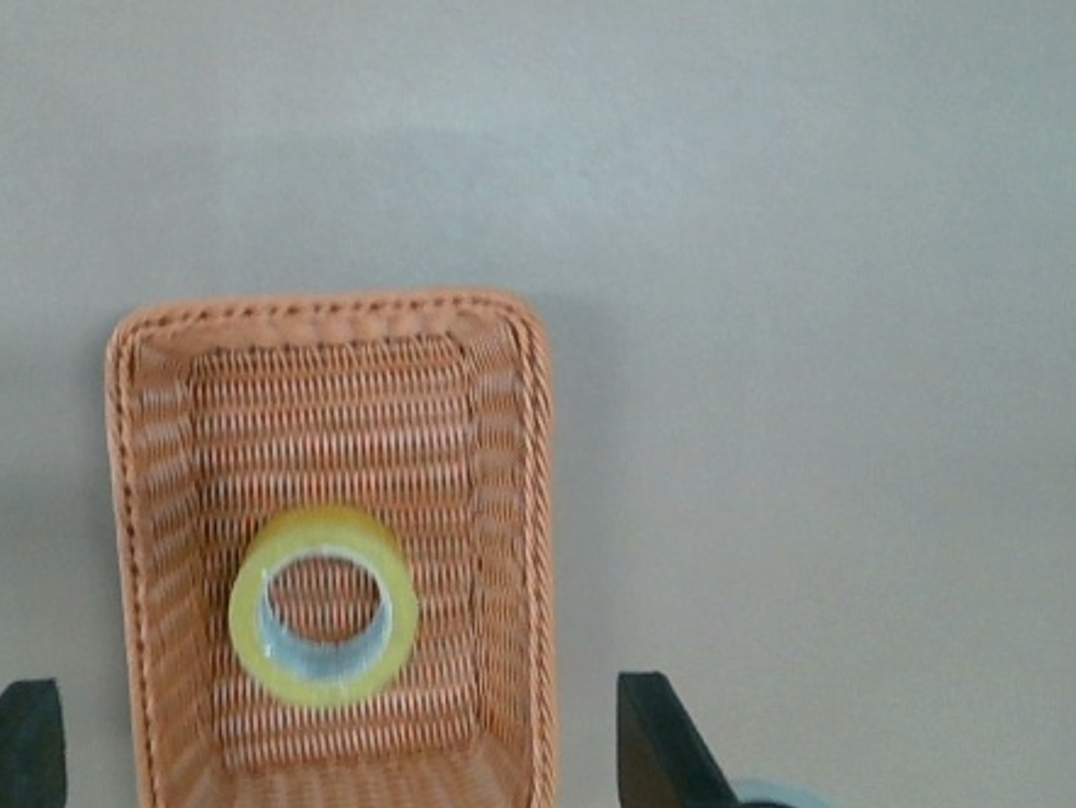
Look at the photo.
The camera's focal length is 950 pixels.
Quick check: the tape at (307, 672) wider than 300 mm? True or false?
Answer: false
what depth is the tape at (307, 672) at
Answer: around 569 mm
